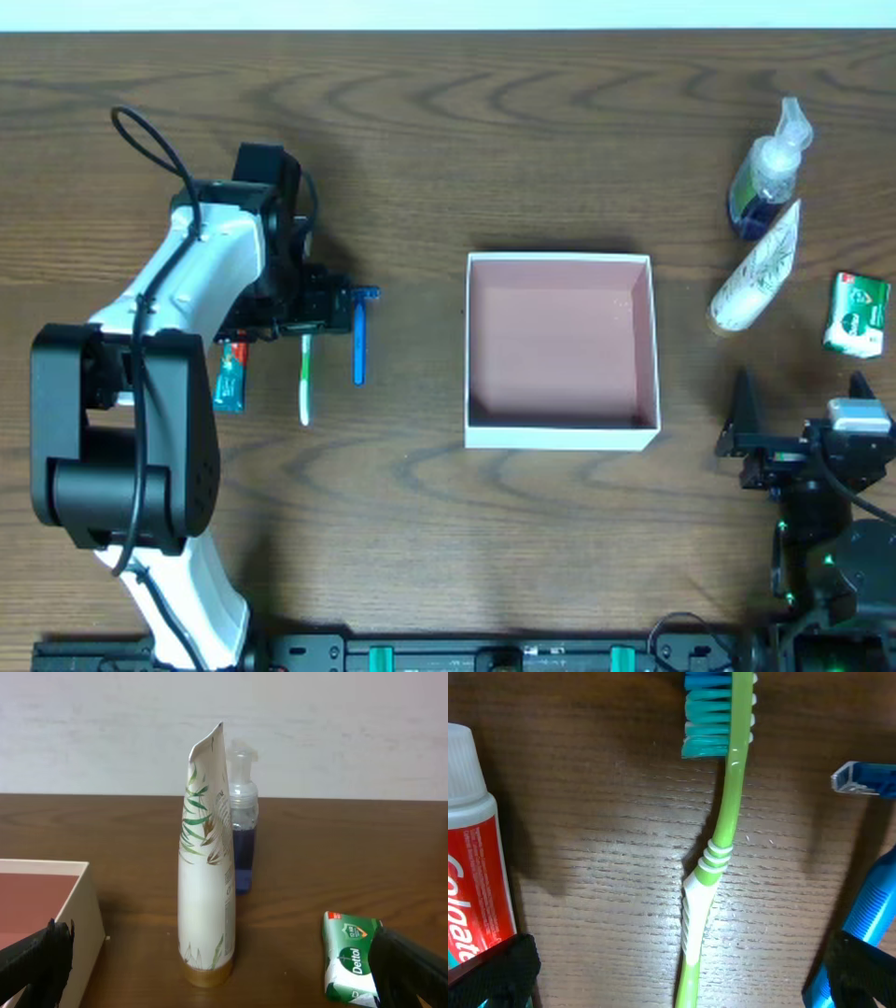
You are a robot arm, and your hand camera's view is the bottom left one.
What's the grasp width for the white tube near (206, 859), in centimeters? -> 3.8
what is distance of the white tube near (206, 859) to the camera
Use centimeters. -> 19.9
